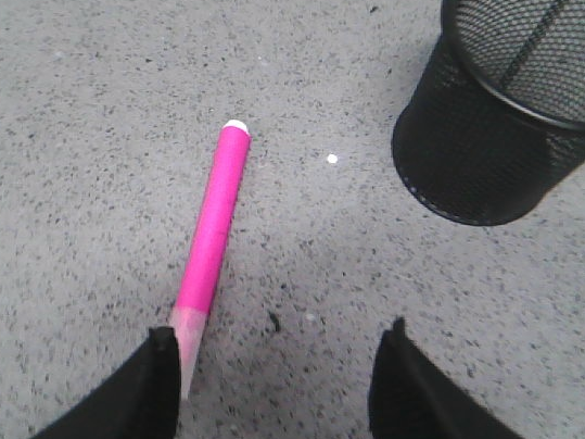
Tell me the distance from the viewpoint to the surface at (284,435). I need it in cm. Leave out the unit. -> 22.9
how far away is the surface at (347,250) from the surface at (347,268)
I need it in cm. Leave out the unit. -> 0.9
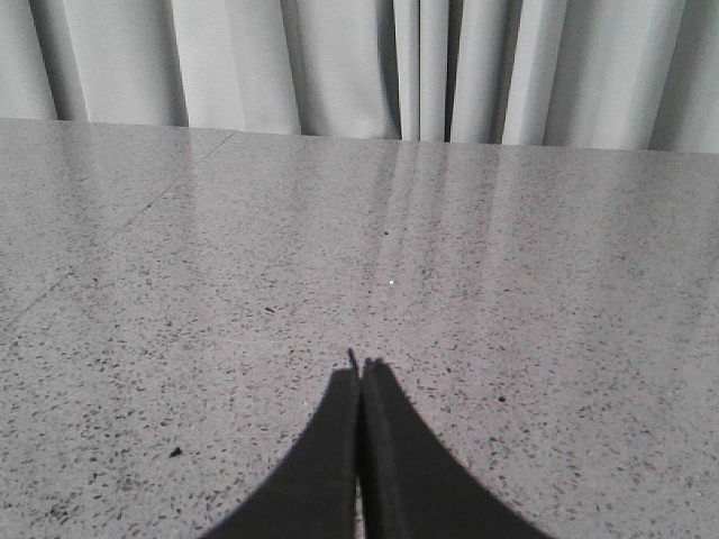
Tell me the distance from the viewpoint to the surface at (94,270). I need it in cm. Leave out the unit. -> 32.4
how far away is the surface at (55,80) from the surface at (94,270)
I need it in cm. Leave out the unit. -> 42.4
